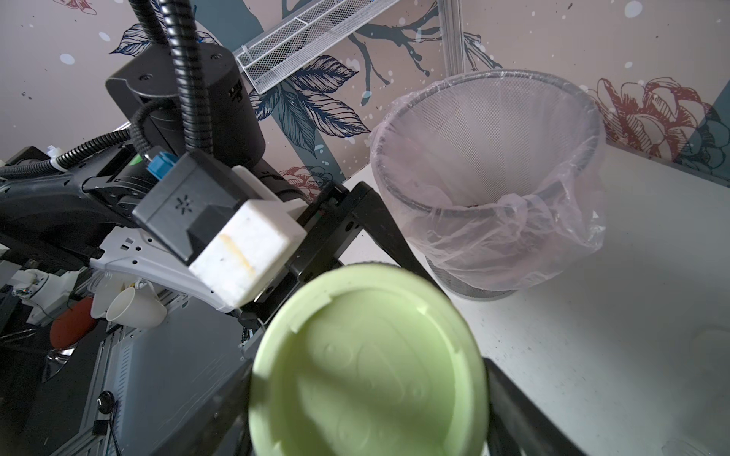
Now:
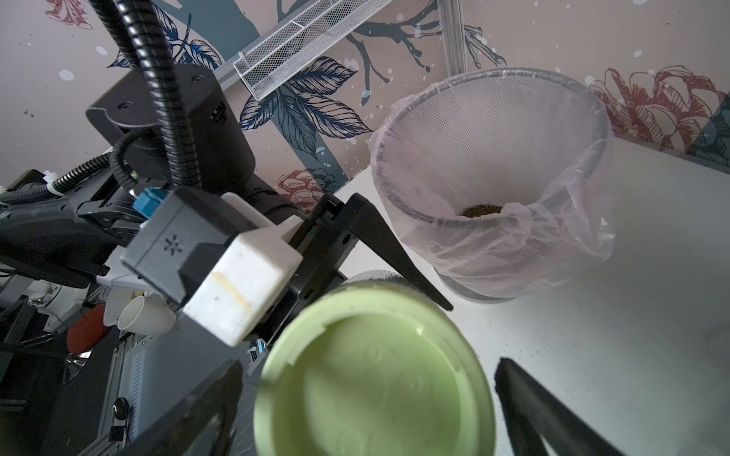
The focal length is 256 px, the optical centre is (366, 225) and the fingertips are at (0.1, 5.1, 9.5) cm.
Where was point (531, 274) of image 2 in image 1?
[525, 267]
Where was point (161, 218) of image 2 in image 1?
[174, 178]
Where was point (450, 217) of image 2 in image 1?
[448, 207]
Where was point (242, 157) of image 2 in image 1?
[253, 138]
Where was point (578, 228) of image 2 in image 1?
[570, 220]
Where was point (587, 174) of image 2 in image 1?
[581, 168]
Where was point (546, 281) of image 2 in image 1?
[539, 273]
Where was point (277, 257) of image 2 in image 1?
[283, 226]
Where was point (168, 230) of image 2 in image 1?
[180, 190]
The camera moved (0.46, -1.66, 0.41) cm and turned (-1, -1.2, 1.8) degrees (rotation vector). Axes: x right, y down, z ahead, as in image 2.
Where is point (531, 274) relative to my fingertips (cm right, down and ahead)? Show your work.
Same point in image 1: (525, 267)
Lens distortion: small
Without the rotation = (525, 267) rotated by (1, 1.2, -1.8) degrees = (533, 258)
Shift in y = 258 - 274 = -16 px
Pixels from centre = 258 - 225 = 33 px
Depth = (focal length * move down - pixels from centre * move ahead) / shift = (256 * (-1.66) - 33 * 0.41) / (-16) = (-424.96 - 13.53) / (-16) = -438.49 / (-16) = 27.4 cm
Right of the camera ≈ 17.7 cm
Down from the camera ≈ 5.0 cm
From the fingertips = (right, down, depth) - fingertips = (17.7, 5.0, 27.4) - (0.1, 5.1, 9.5) = (17.6, -0.1, 17.9) cm
Between the fingers? no
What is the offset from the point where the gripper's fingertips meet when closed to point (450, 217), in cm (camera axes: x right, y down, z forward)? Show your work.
Same point in image 1: (448, 207)
Lens distortion: small
Without the rotation = (448, 207) rotated by (1, 1.2, -1.8) degrees = (453, 200)
Shift in y = 200 - 217 = -17 px
Pixels from centre = 200 - 225 = -25 px
Depth = (focal length * move down - pixels from centre * move ahead) / shift = (256 * (-1.66) - (-25) * 0.41) / (-17) = (-424.96 - (-10.25)) / (-17) = -414.71 / (-17) = 24.4 cm
Right of the camera = (x - centre x) * depth / focal length = (450 - 366) * 24.4 / 256 = 8.0 cm
Down from the camera = (y - centre y) * depth / focal length = (217 - 225) * 24.4 / 256 = -0.8 cm
From the fingertips = (right, down, depth) - fingertips = (8.0, -0.8, 24.4) - (0.1, 5.1, 9.5) = (7.9, -5.9, 14.9) cm
Between the fingers? no
